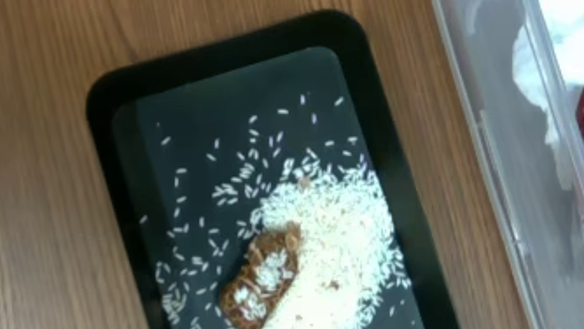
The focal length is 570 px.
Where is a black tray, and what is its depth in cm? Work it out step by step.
Location: (173, 104)
Edge pixels: (138, 292), (420, 205)
Span in the image = √((420 - 138)² + (292 - 205)²) = 295 px
Real span ≈ 20.0 cm
Distance from the camera = focal length × real span / span in the image = 570 × 20.0 / 295 = 38.6 cm
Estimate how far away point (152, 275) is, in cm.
39.0
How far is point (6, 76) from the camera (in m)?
0.40
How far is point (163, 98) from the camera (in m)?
0.40
